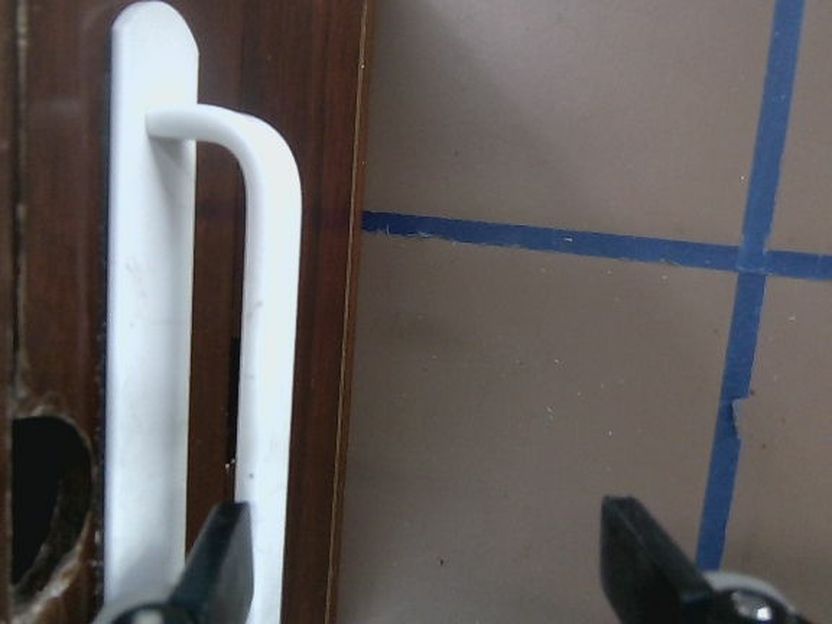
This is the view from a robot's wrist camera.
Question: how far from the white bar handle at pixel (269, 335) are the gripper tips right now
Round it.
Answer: Around 6 centimetres

